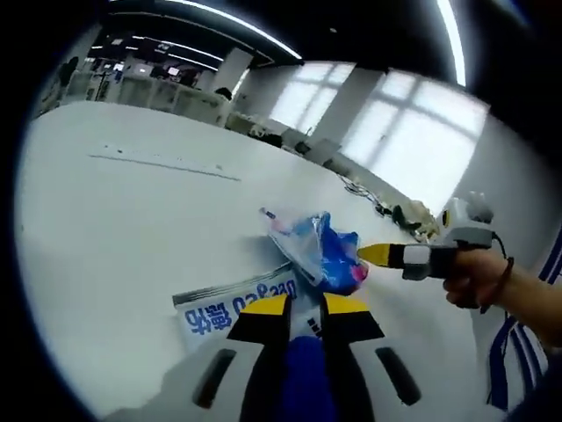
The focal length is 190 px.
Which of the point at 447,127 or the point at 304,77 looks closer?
the point at 447,127

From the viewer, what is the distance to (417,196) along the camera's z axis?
1.84m

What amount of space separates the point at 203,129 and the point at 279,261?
0.59 meters

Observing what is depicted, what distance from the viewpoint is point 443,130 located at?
1569mm

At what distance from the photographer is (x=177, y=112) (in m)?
1.18

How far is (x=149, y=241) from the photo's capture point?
118 millimetres

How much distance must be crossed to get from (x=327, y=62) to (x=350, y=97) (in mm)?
1445

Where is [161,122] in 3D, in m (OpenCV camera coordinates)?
(-0.427, -0.289, 0.397)

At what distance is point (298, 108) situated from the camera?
342.9cm

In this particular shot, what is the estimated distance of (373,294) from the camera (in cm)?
22.4

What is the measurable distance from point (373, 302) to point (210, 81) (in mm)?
6595

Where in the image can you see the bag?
(320, 251)

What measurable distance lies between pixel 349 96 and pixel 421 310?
3196mm

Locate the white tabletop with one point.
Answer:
(123, 220)

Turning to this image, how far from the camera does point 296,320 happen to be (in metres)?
0.12

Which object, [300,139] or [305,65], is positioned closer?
[300,139]

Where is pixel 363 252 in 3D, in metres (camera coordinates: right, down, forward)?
(0.083, 0.047, 0.232)

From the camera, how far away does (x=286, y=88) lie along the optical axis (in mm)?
3748
